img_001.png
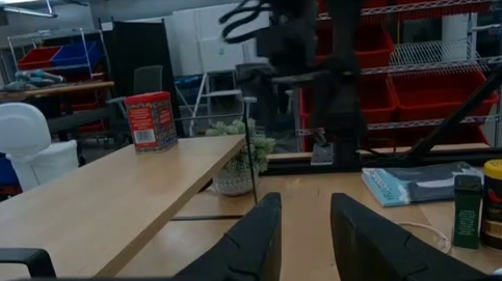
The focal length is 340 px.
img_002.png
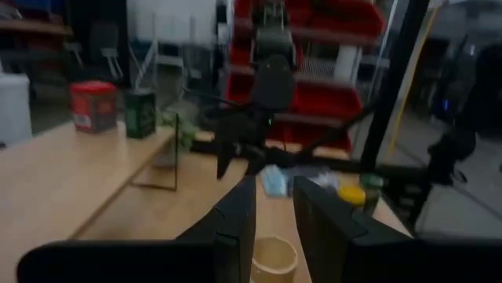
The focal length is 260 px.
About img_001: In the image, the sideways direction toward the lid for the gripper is right.
